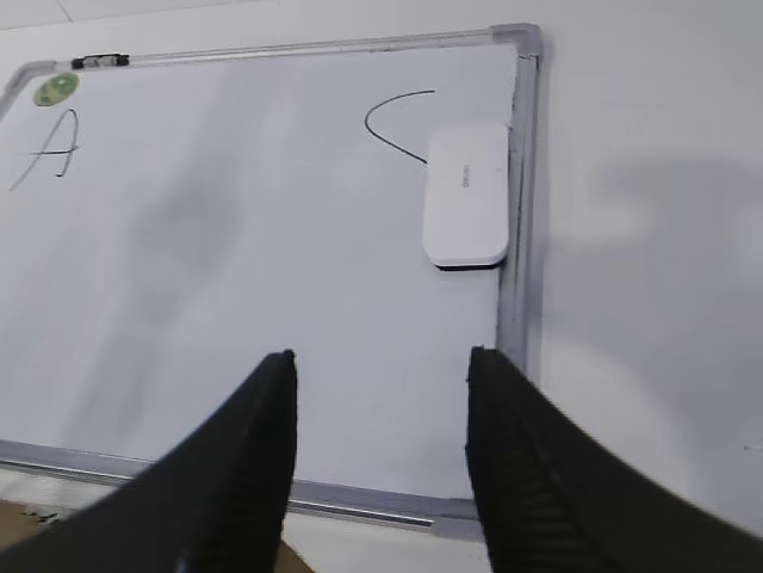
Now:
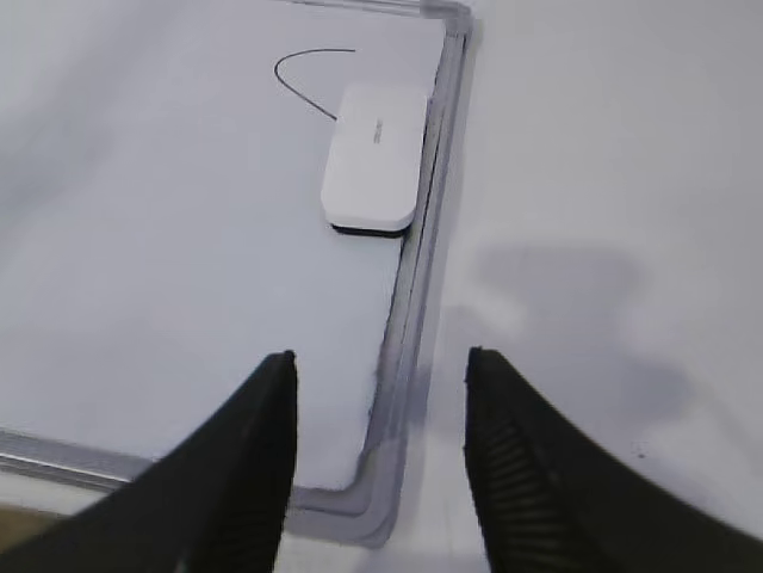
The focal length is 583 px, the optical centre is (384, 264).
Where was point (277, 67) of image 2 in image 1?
[367, 120]
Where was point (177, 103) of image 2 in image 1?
[290, 168]
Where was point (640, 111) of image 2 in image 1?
[721, 106]
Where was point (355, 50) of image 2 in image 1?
[435, 90]
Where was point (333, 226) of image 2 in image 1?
[435, 265]
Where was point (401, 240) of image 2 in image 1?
[498, 270]
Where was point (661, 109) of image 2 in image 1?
[742, 100]
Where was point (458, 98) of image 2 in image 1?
[536, 121]
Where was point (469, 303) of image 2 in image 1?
[566, 323]
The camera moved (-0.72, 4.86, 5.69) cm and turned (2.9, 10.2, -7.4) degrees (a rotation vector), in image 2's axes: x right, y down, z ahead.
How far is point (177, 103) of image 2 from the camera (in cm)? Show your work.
Same point in image 1: (290, 168)
Lens distortion: small
Corrected for the turn = (290, 168) rotated by (-2.9, -10.2, 7.4) degrees = (193, 176)
Disparity in y = 176 - 103 = 73 px
Pixels from centre = 176 - 264 = -88 px
Depth = (focal length * move down - pixels from centre * move ahead) / disparity = (583 * 4.86 - (-88) * 5.69) / 73 = (2833.38 - (-500.72)) / 73 = 3334.1 / 73 = 45.7 cm
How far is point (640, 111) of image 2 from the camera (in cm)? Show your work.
Same point in image 1: (721, 106)
Lens distortion: small
Corrected for the turn = (721, 106) rotated by (-2.9, -10.2, 7.4) degrees = (605, 183)
Disparity in y = 183 - 111 = 72 px
Pixels from centre = 183 - 264 = -81 px
Depth = (focal length * move down - pixels from centre * move ahead) / disparity = (583 * 4.86 - (-81) * 5.69) / 72 = (2833.38 - (-460.89)) / 72 = 3294.27 / 72 = 45.8 cm
